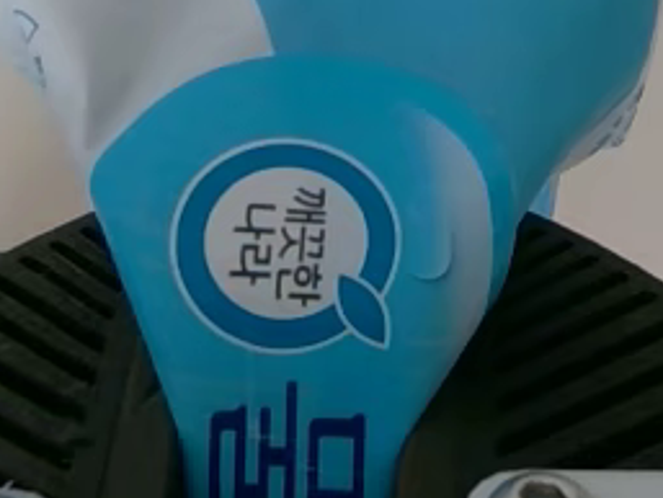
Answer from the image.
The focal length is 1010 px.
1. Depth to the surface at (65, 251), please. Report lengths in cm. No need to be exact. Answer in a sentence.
The range from the camera to the surface at (65, 251) is 11 cm.
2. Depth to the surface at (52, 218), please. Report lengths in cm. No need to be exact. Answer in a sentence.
The range from the camera to the surface at (52, 218) is 19 cm.
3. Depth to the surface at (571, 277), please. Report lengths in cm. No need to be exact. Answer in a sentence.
The range from the camera to the surface at (571, 277) is 10 cm.
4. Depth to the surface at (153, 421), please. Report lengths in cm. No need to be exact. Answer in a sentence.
The range from the camera to the surface at (153, 421) is 9 cm.
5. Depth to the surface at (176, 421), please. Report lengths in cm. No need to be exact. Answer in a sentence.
The range from the camera to the surface at (176, 421) is 9 cm.
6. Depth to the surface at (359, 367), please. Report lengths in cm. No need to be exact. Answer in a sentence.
The range from the camera to the surface at (359, 367) is 9 cm.
